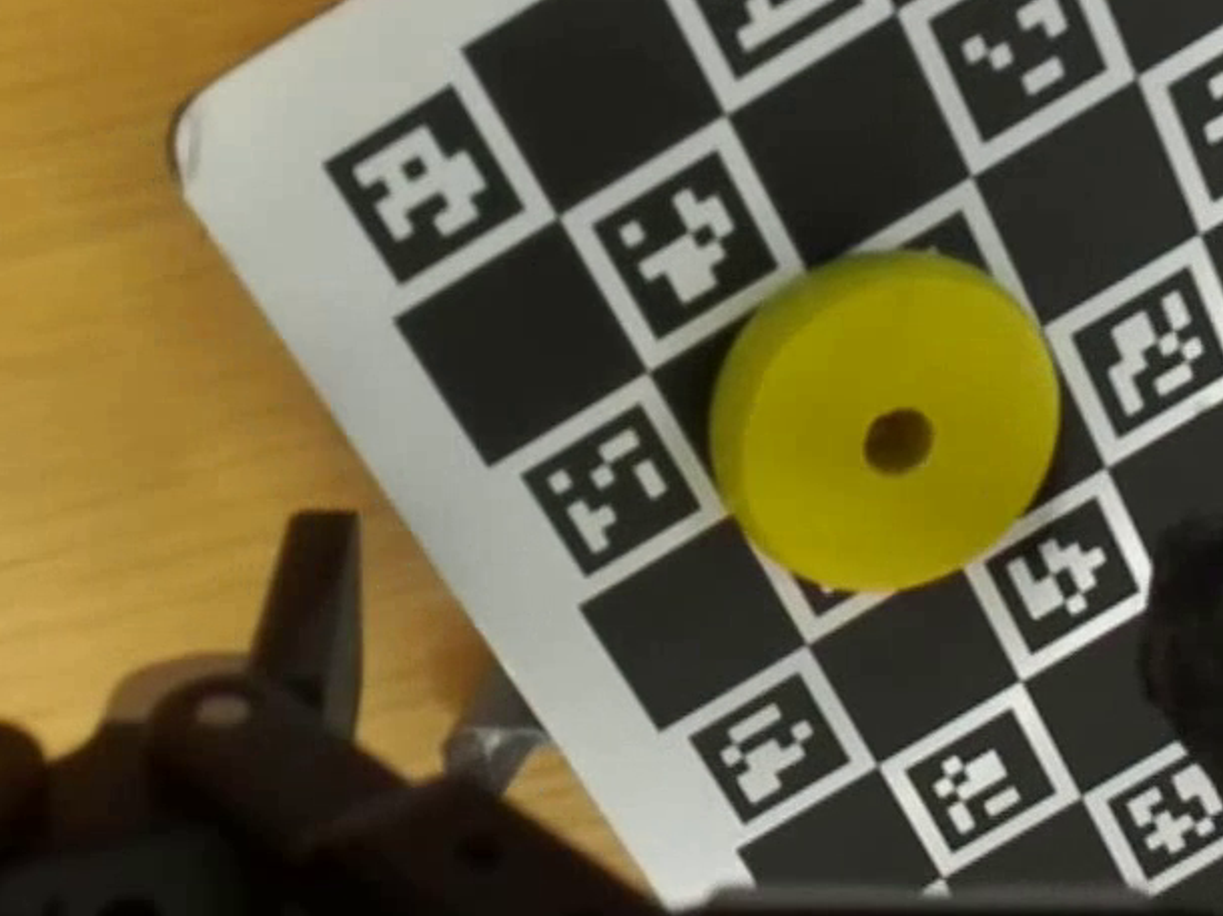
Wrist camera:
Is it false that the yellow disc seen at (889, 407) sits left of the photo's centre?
yes
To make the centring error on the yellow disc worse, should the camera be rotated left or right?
left
